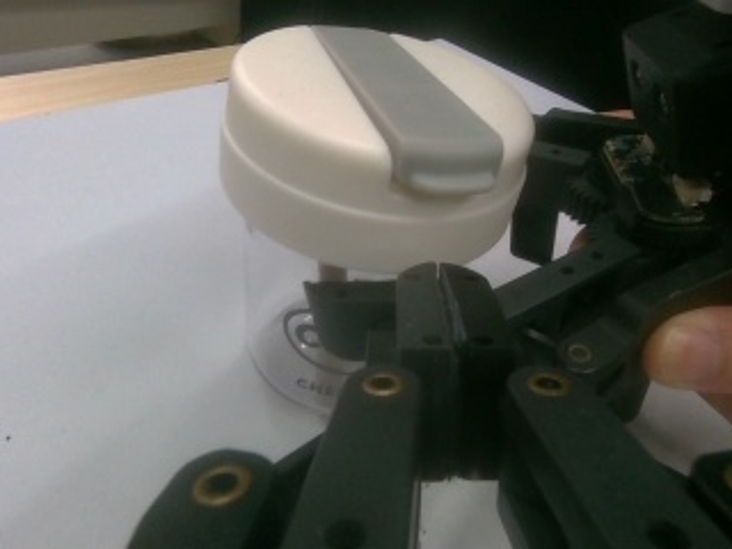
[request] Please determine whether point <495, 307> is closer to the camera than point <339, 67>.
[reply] yes
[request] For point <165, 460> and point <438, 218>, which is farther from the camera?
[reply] point <165, 460>
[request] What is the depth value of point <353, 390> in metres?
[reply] approximately 0.069 m
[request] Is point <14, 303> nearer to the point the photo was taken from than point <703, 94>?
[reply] no
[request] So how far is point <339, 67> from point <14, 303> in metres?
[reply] approximately 0.161 m
